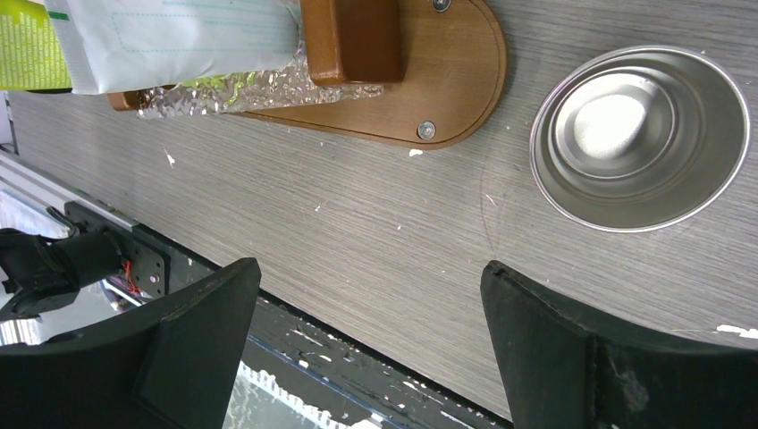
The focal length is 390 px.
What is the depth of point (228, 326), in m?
0.12
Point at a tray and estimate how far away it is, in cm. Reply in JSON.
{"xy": [411, 80], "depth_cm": 25.0}
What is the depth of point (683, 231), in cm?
23.1
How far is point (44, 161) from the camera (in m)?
0.54
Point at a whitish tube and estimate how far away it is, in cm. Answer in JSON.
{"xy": [178, 37], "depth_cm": 14.8}
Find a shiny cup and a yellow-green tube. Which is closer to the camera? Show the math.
Shiny cup: pixel (639, 138), depth ≈ 22.5 cm
Yellow-green tube: pixel (27, 45), depth ≈ 18.6 cm
Compare the depths: 18.6 < 22.5
Closer to the camera: yellow-green tube
